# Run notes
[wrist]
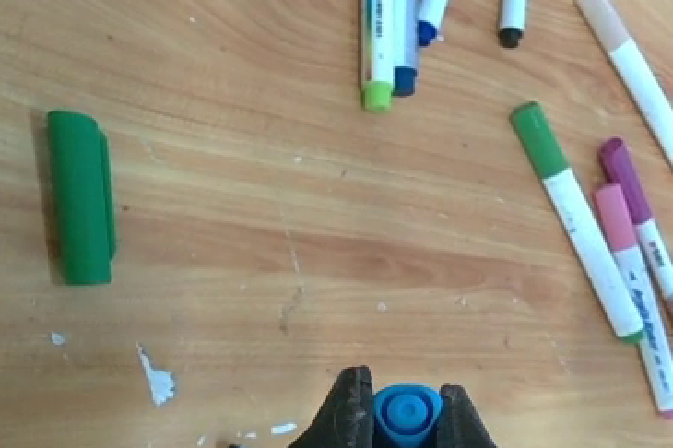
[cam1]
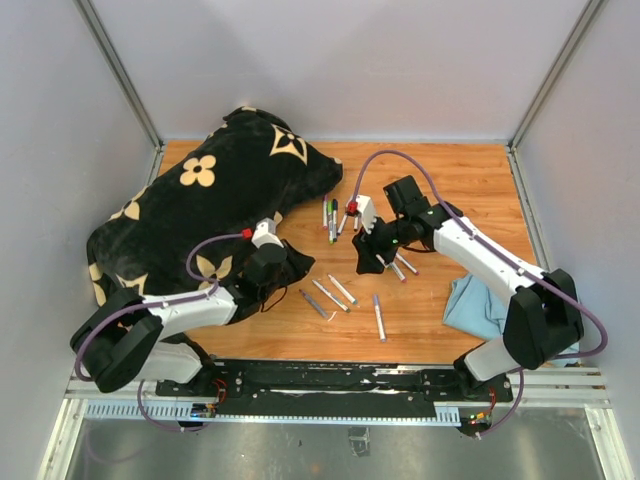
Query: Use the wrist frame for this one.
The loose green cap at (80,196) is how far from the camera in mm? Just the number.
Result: 173
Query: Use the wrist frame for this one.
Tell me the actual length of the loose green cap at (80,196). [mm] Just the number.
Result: 41
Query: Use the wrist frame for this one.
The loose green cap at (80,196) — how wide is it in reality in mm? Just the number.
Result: 13
